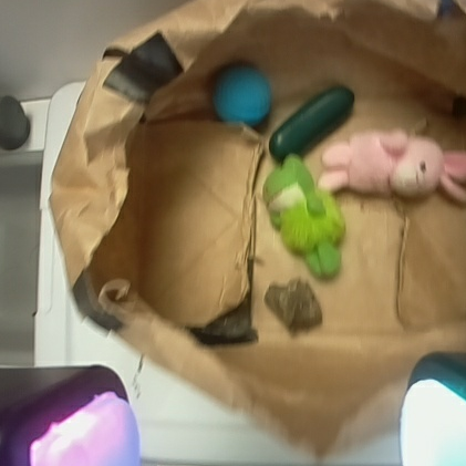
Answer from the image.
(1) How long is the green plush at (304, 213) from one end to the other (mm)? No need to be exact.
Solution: The real-world length of the green plush at (304, 213) comes to approximately 72 millimeters.
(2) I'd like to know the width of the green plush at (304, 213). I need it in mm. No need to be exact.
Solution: Measured across, the green plush at (304, 213) comes to 42 millimeters.
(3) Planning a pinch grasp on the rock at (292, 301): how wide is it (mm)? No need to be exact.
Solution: A gripper closing on the rock at (292, 301) needs an opening of about 30 millimeters.
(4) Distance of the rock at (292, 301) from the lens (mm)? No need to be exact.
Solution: Seen from the camera, the rock at (292, 301) lies at a depth of 237 millimeters.
